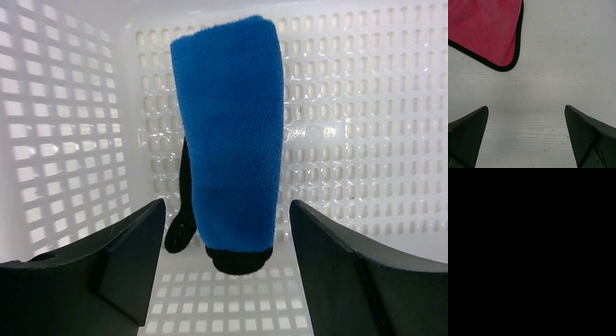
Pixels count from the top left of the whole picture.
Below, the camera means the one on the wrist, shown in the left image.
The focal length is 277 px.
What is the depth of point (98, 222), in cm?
17.8
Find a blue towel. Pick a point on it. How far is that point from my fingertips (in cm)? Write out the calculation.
Where the fingertips would meet: pixel (227, 205), depth: about 14.9 cm
Blue towel: pixel (227, 133), depth: about 16.5 cm
Ahead = object depth - fingertip depth = 16.5 - 14.9 = 1.6 cm
Right of the fingertips: about 0.0 cm
Down from the fingertips: about -4.1 cm
Total distance = sqrt(ahead^2 + right^2 + down^2) = sqrt(1.6^2 + 0.0^2 + (-4.1)^2) = 4.4 cm
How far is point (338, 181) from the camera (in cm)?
21.6
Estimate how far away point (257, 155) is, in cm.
16.4
